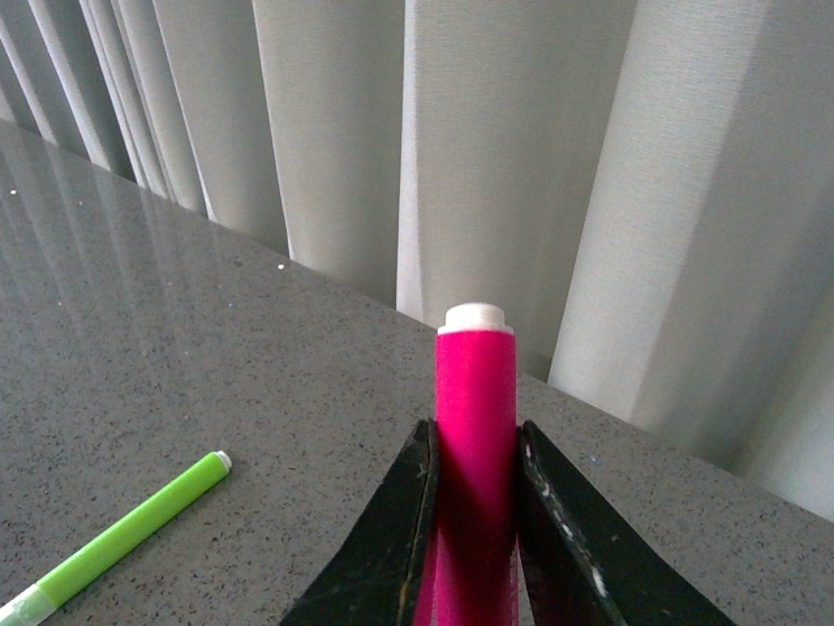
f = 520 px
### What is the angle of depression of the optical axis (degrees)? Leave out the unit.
34

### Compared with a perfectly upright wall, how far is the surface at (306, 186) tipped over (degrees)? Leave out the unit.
3

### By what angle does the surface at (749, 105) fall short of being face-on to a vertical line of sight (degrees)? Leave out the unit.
89

